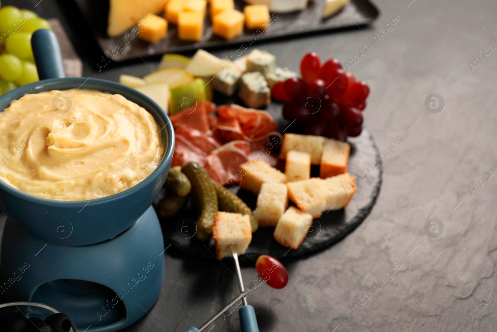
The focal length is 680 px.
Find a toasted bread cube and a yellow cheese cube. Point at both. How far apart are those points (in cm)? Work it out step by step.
Toasted bread cube: pixel (259, 175), depth ~ 64.4 cm
Yellow cheese cube: pixel (228, 24), depth ~ 80.3 cm
Offset in the image plane ~ 17.9 cm
Depth offset = 80.3 - 64.4 = 15.9 cm
Total distance = sqrt(offset in the image plane**2 + depth offset**2) = sqrt(17.9**2 + 15.9**2) = 23.9 cm
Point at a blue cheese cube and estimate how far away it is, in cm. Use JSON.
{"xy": [254, 90], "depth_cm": 72.8}
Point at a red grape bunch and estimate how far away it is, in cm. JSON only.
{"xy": [323, 99], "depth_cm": 68.7}
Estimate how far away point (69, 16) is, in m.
0.84
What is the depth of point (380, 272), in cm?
61.2
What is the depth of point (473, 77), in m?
0.84
